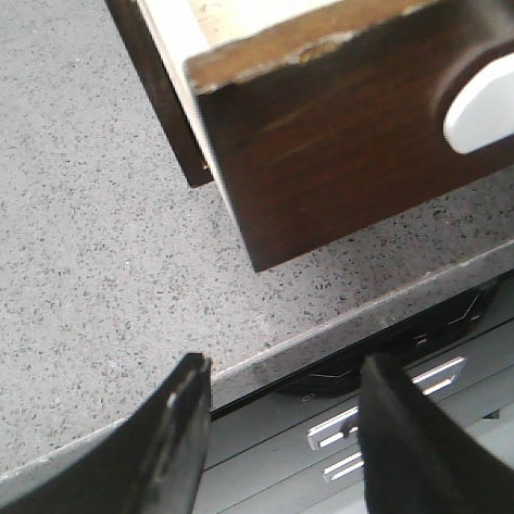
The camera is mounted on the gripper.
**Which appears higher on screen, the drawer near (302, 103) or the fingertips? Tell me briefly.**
The drawer near (302, 103) is higher in the picture.

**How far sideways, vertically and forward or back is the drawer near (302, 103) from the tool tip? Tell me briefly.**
0.2 in to the right, 2.3 in up and 0.4 in forward to reach the drawer near (302, 103).

